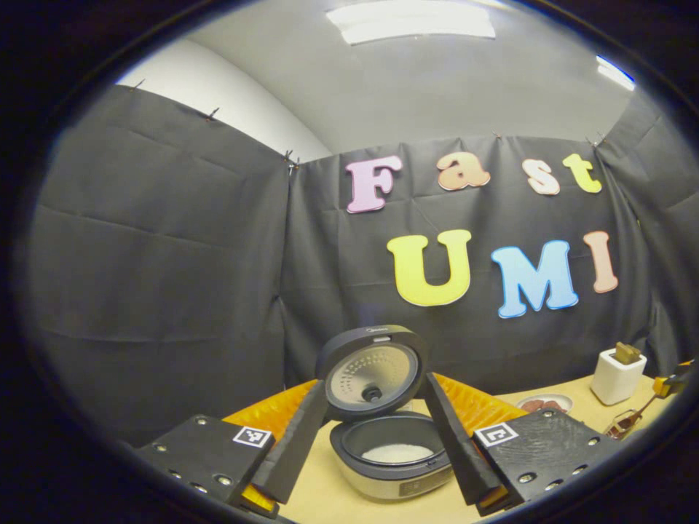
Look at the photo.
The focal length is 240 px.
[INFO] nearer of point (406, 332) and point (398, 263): Point (406, 332)
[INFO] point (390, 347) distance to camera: 409 mm
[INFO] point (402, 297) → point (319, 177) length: 880 mm
